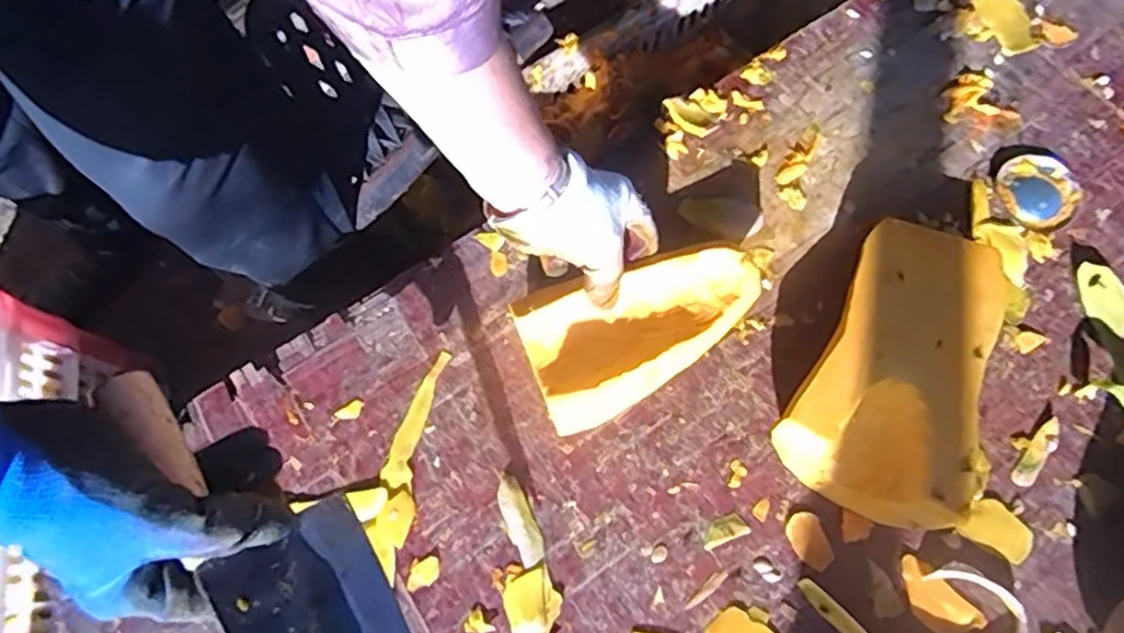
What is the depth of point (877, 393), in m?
0.436
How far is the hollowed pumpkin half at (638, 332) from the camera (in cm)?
48.6
